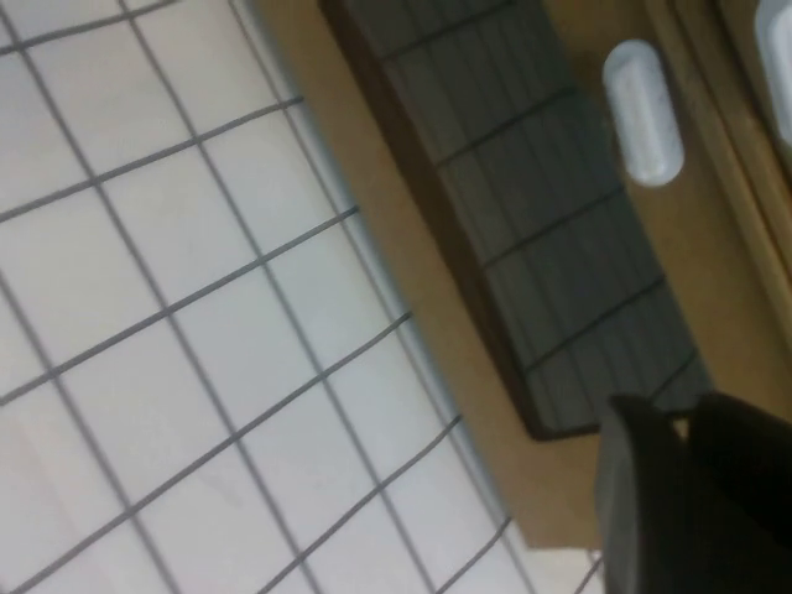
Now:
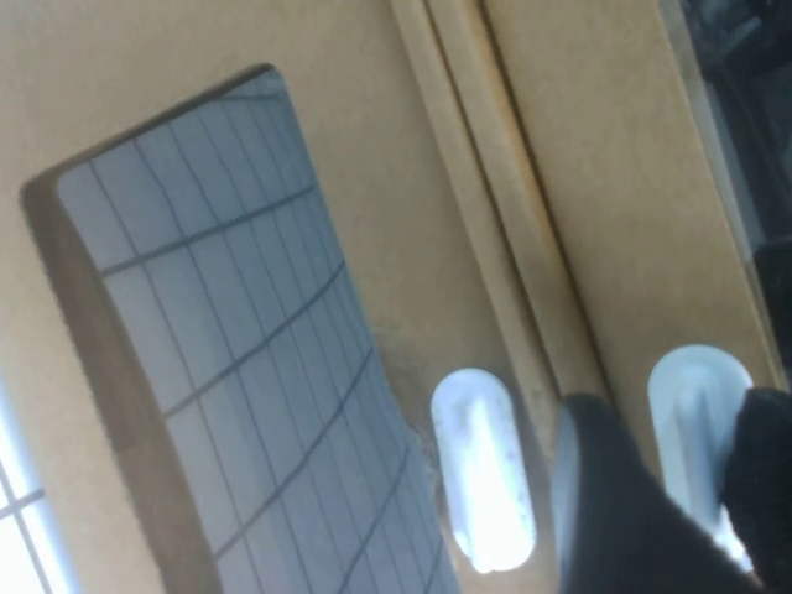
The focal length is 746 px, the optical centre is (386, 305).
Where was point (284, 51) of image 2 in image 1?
out of view
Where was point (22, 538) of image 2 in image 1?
[345, 235]
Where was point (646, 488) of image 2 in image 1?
on the gripper
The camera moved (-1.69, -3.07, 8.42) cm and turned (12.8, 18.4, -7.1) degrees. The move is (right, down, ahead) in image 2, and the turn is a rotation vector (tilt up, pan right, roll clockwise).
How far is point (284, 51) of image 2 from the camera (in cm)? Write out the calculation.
In image 1: out of view, so can't triangulate
Estimated depth ~ 14.0 cm
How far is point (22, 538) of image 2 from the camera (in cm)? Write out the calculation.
In image 1: (345, 235)
Lens distortion: small
Without the rotation = (345, 235) rotated by (-12.8, -18.4, 7.1) degrees = (90, 384)
Shift in y = 384 - 538 = -154 px
Pixels from centre = 384 - 305 = 79 px
Depth = (focal length * move down - pixels from centre * move ahead) / shift = (746 * (-3.07) - 79 * 8.42) / (-154) = (-2290.22 - 665.18) / (-154) = -2955.4 / (-154) = 19.2 cm
